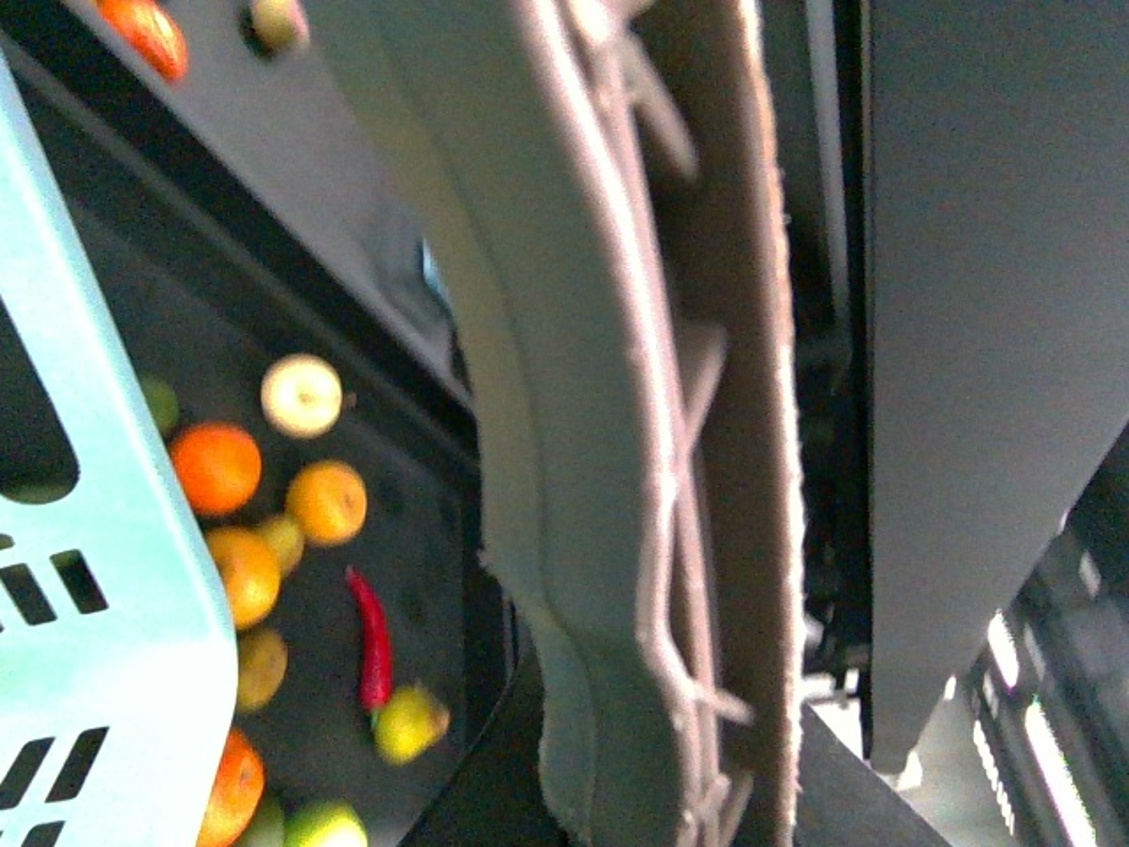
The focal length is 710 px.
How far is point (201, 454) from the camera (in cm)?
58.7
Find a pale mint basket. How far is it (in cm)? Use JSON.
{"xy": [115, 669], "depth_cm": 23.7}
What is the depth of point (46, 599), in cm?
22.5
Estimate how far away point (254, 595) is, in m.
0.571
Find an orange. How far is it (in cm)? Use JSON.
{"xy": [217, 463], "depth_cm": 58.9}
